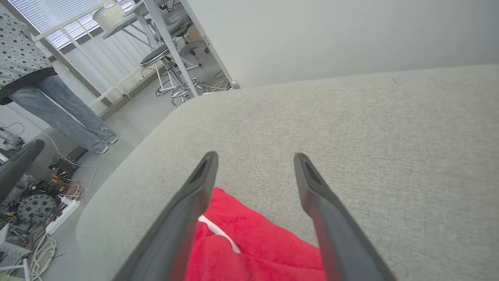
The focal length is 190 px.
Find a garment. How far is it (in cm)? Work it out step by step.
Position in the image: (56, 93)
Endpoints: (54, 128), (76, 96)
Size in the image = sqrt((76 - 54)**2 + (128 - 96)**2) = 39 px
True size ~ 40.1 cm
Distance from the camera = focal length * true size / size in the image = 190 * 40.1 / 39 = 195.4 cm
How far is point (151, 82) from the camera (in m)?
3.43
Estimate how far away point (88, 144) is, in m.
2.12
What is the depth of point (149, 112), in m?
2.35
